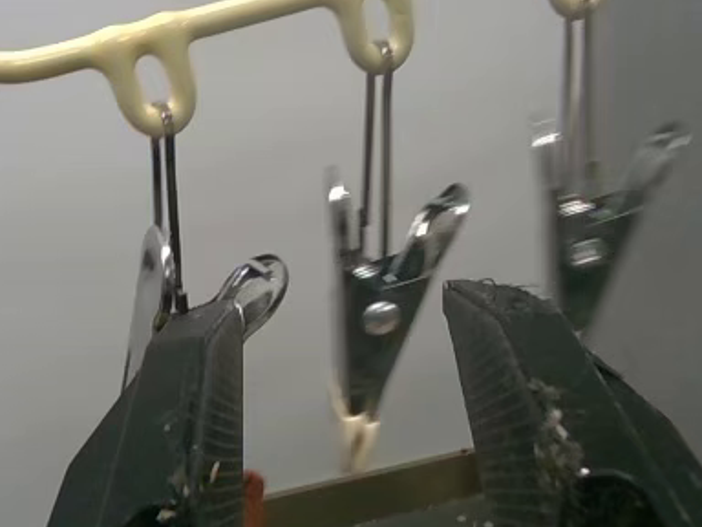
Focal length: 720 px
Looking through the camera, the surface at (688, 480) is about 0.06m away.
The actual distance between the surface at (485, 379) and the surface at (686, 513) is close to 0.03m.
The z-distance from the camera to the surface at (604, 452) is 0.07m.
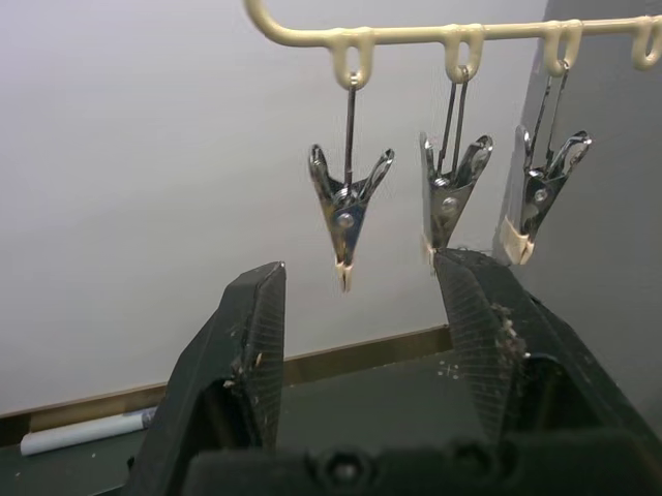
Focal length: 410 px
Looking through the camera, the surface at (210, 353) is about 0.07m away.
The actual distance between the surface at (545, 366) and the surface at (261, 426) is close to 0.05m.
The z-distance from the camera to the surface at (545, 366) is 0.06m.
